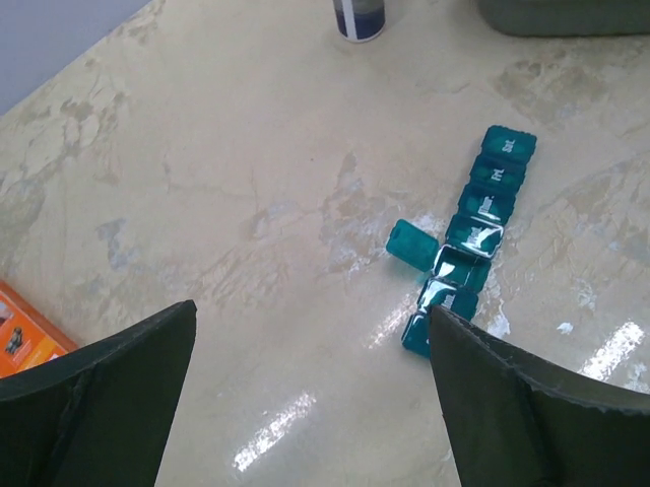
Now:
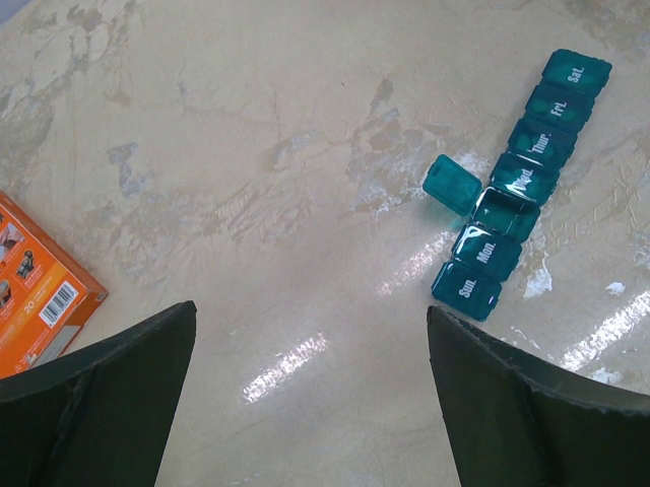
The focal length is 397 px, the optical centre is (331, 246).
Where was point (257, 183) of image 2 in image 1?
[238, 251]
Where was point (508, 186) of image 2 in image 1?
[462, 242]
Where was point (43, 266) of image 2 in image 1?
[32, 341]
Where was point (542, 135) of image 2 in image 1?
[486, 197]
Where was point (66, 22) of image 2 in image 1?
[59, 114]
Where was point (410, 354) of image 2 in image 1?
[388, 403]
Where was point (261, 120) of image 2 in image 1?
[240, 194]
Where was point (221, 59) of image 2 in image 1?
[202, 141]
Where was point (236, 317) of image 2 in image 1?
[222, 379]
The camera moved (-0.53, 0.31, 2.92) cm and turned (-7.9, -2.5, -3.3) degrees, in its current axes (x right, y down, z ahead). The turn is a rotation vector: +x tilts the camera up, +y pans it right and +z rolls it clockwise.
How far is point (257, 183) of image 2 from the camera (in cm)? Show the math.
Match in image 1: (238, 251)
Lens distortion: small
Corrected for the turn = (238, 251) rotated by (7.9, 2.5, 3.3) degrees = (257, 191)
Shift in y = 191 − 183 = 8 px, too small to triangulate
Depth ≈ 33.0 cm
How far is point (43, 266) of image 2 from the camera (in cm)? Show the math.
Match in image 1: (32, 341)
Lens distortion: small
Corrected for the turn = (32, 341) rotated by (7.9, 2.5, 3.3) degrees = (61, 267)
Shift in x = 61 − 43 = 18 px
Pixels from centre = 61 − 331 = -270 px
Depth = (focal length × move right − pixels from centre × move ahead) / shift = (397 × (-0.53) − (-270) × 2.92) / 18 = (-210.41 − (-788.4)) / 18 = 577.99 / 18 = 32.1 cm
